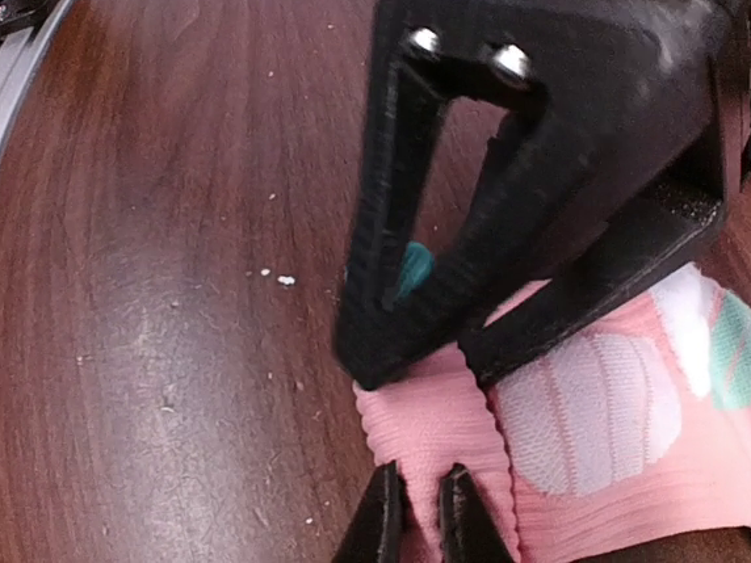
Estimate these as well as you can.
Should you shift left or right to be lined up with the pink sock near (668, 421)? Right
